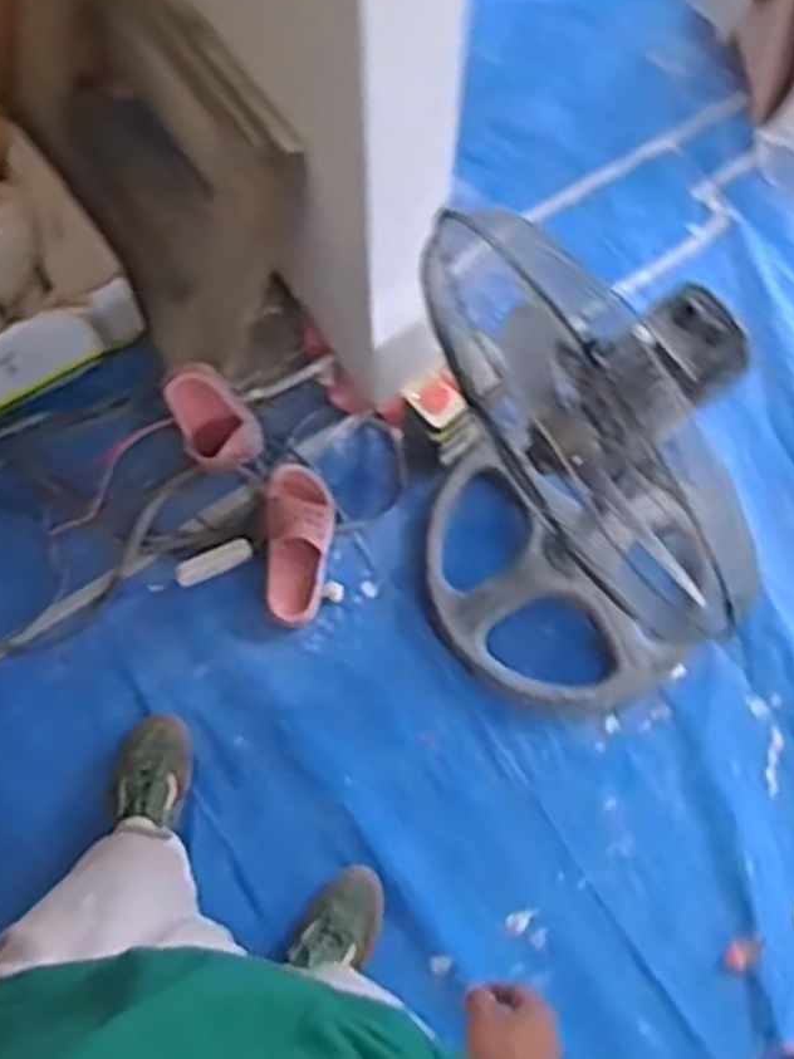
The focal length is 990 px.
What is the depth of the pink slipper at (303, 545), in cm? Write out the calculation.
Edge pixels: (298, 463), (298, 626)
True size parallel to the image plane ≈ 26.2 cm
Size in pixels = 626 - 463 = 163 px
Depth = focal length · true size / size in pixels = 990 · 26.2 / 163 = 159.1 cm
